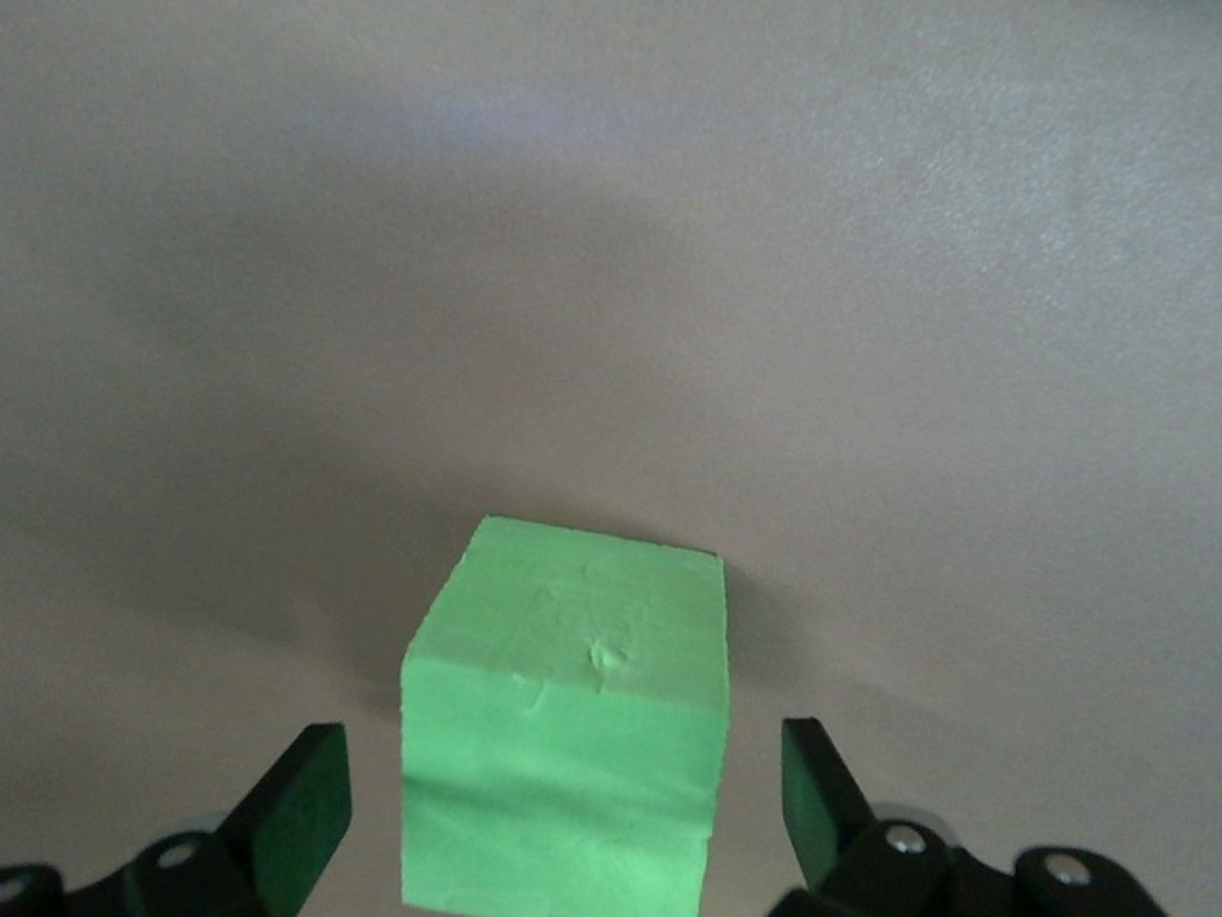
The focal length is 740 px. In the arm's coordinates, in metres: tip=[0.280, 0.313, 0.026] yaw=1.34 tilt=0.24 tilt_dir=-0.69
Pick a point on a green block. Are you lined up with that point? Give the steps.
Green block: pixel (566, 682)
Where the gripper would land: (566, 730)
Error right in the image ≈ 0.005 m
Error up in the image ≈ 0.034 m
Image right, in the arm's axes = (cos(yaw), sin(yaw)) = (cos(1.34), sin(1.34)) = (0.229, 0.973)
Image up, in the arm's axes = (-sin(yaw), cos(yaw)) = (-0.973, 0.229)
Move = error right × image right + error up × image up = 0.005 × (0.229, 0.973) + 0.034 × (-0.973, 0.229) = (-0.032, 0.013) m
Goal = tip + move = (0.280, 0.313) + (-0.032, 0.013) = (0.248, 0.326) m
Distance to move = √((-0.032)² + 0.013²) = 0.035 m
Lined up (within 0.02 m)? 0.035 ≥ 0.02, so no
